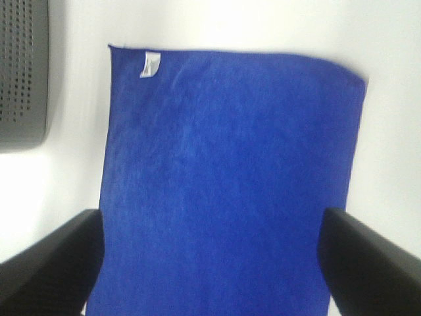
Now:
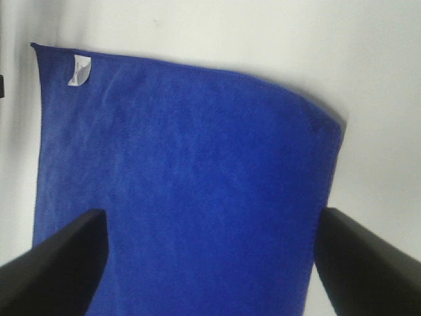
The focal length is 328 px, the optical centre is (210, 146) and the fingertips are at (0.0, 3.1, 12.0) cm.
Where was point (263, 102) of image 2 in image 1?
[309, 72]
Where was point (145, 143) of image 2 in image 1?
[210, 115]
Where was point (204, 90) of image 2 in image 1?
[261, 69]
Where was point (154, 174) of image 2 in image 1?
[219, 137]
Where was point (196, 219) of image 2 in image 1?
[256, 165]
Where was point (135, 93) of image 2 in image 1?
[201, 78]
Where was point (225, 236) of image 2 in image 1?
[281, 173]
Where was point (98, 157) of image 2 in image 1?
[167, 131]
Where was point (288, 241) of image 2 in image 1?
[330, 167]
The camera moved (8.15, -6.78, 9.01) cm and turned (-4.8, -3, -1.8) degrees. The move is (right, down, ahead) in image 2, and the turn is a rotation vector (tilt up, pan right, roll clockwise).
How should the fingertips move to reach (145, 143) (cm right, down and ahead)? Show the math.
In image 1: (210, 115)
Lens distortion: small
Corrected for the turn = (210, 115) rotated by (4.8, 3, 1.8) degrees = (229, 87)
Parallax in x = 229 - 145 = 84 px
Pixels from centre = 229 - 210 = 19 px
Depth = (focal length · move right - pixels from centre · move ahead) / parallax = (328 · 8.15 - 19 · 9.01) / 84 = (2673.2 - 171.19) / 84 = 2502.01 / 84 = 29.8 cm
Right of the camera = (x - centre x) · depth / focal length = (145 - 210) · 29.8 / 328 = -5.9 cm
Down from the camera = (y - centre y) · depth / focal length = (143 - 146) · 29.8 / 328 = -0.3 cm
From the fingertips = (right, down, depth) - fingertips = (-5.9, -0.3, 29.8) - (0.0, 3.1, 12.0) = (-5.9, -3.4, 17.8) cm
Between the fingers? no
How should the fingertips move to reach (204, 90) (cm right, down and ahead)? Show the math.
In image 1: (261, 69)
Lens distortion: small
Corrected for the turn = (261, 69) rotated by (4.8, 3, 1.8) degrees = (283, 40)
Parallax in x = 283 - 204 = 79 px
Pixels from centre = 283 - 210 = 73 px
Depth = (focal length · move right - pixels from centre · move ahead) / parallax = (328 · 8.15 - 73 · 9.01) / 79 = (2673.2 - 657.73) / 79 = 2015.47 / 79 = 25.5 cm
Right of the camera = (x - centre x) · depth / focal length = (204 - 210) · 25.5 / 328 = -0.5 cm
Down from the camera = (y - centre y) · depth / focal length = (90 - 146) · 25.5 / 328 = -4.4 cm
From the fingertips = (right, down, depth) - fingertips = (-0.5, -4.4, 25.5) - (0.0, 3.1, 12.0) = (-0.5, -7.5, 13.5) cm
Between the fingers? no
